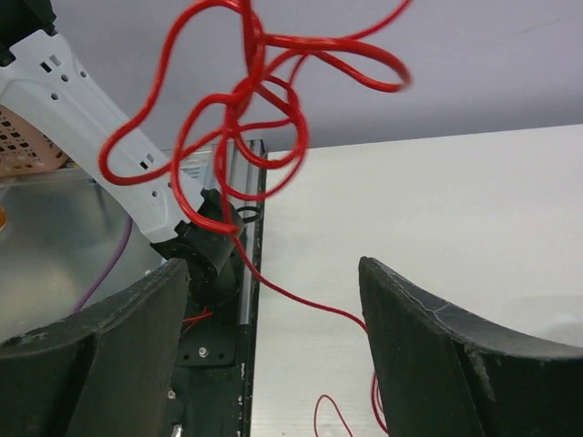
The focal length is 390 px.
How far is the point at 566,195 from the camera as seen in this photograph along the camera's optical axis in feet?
1.785

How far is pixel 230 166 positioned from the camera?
0.668 meters

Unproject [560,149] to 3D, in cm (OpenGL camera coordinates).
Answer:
(40.3, 10.3, -60.4)

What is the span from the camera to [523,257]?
487 mm

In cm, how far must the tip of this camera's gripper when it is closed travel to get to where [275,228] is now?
41.4

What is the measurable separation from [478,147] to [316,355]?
0.423 metres

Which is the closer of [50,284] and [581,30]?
[50,284]

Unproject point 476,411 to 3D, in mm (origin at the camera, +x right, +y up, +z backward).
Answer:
(29, -30, -63)

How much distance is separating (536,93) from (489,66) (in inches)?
3.98

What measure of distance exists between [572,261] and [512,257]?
0.064m

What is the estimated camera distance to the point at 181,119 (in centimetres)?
67.8

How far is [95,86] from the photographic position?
32.2 centimetres

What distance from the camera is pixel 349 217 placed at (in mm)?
561

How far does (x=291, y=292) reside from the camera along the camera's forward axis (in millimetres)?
487

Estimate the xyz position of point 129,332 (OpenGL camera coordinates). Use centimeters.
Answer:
(-3.7, -2.6, -8.8)

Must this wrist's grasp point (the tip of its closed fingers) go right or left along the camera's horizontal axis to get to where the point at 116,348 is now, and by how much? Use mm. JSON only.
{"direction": "left", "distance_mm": 29}

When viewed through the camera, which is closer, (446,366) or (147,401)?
(446,366)

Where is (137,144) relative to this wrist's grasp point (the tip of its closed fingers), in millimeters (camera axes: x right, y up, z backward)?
(-128, 83, -191)

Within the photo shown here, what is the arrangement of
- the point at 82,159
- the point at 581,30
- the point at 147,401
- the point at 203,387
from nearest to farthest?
the point at 147,401, the point at 82,159, the point at 203,387, the point at 581,30

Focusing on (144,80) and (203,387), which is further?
(144,80)

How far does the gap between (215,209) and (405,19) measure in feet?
1.319

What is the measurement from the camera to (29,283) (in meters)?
0.539

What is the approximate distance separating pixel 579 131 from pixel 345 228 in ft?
1.355

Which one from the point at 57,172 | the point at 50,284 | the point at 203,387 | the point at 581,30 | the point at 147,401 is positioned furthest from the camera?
the point at 57,172

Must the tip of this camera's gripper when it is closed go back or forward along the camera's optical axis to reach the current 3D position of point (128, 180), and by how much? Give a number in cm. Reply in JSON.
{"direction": "forward", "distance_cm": 18.7}

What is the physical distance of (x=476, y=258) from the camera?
0.493 meters

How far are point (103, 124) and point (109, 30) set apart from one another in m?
0.333
